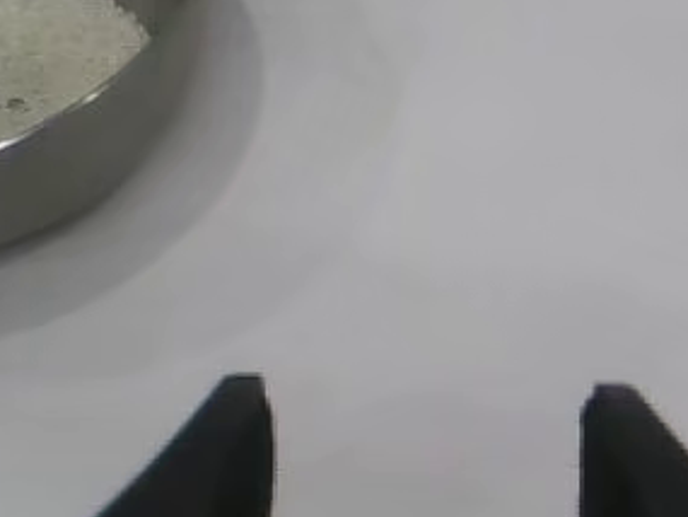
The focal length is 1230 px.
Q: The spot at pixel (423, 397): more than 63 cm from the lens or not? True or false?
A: false
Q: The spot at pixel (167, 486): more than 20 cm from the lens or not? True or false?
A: false
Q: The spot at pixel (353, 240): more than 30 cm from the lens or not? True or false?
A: true
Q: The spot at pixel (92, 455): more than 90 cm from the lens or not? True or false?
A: false
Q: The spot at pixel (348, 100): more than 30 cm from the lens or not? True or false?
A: true
